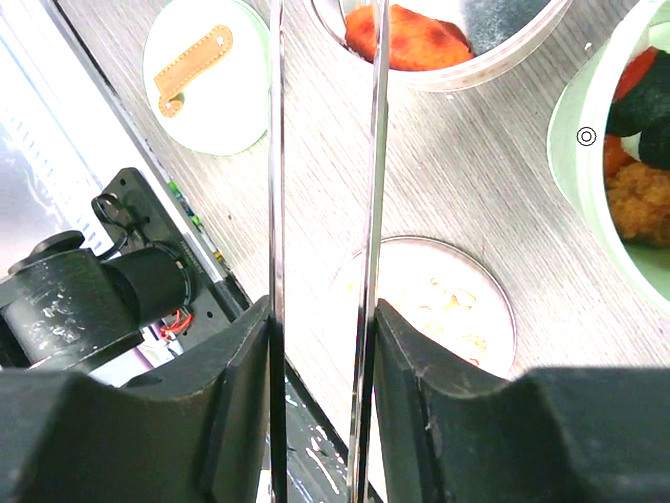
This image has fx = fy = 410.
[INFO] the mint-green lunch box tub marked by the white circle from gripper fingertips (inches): 3.7
